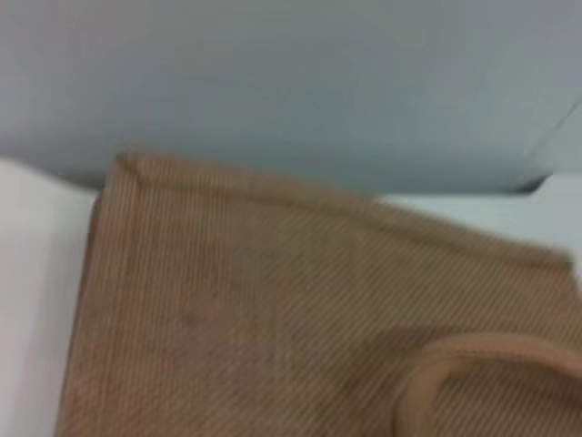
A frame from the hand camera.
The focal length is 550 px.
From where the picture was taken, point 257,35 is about 0.29 m away.
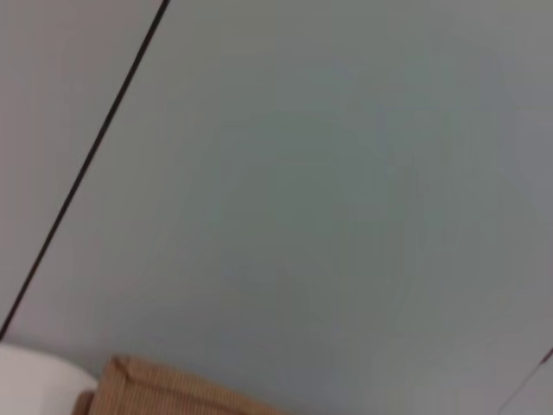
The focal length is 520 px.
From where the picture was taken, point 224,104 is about 0.31 m away.
